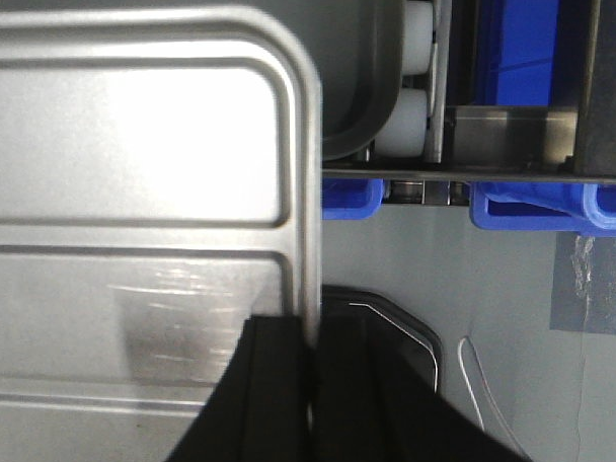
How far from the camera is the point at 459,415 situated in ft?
0.255

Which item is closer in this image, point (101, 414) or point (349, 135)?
point (101, 414)

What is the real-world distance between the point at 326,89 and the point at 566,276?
3.033 feet

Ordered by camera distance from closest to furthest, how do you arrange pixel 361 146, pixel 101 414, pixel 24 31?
pixel 24 31, pixel 101 414, pixel 361 146

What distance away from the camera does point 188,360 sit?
5.53 inches

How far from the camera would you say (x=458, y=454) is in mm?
68

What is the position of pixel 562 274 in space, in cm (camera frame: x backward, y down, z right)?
(-100.9, 8.5, 50.4)

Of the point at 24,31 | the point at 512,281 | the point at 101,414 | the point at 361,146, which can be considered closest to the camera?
the point at 24,31

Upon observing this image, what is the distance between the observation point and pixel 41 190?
0.432 ft

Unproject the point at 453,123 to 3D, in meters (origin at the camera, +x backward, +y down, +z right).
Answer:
(-0.266, -0.057, 0.077)

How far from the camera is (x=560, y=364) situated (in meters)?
1.045

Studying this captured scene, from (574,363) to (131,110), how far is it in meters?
1.131

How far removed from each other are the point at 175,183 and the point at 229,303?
0.034 m

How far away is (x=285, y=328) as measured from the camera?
0.108 metres

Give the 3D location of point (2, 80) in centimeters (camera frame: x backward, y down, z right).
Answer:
(-12.6, -3.8, -7.7)

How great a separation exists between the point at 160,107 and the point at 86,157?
24 mm

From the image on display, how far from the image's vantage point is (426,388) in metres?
0.086

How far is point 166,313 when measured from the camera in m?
0.137

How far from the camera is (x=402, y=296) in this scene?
3.368 ft

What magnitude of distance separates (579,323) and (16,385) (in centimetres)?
108.3

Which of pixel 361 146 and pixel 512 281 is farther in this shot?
pixel 512 281

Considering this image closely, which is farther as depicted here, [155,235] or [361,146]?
[361,146]

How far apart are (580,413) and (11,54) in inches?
47.85
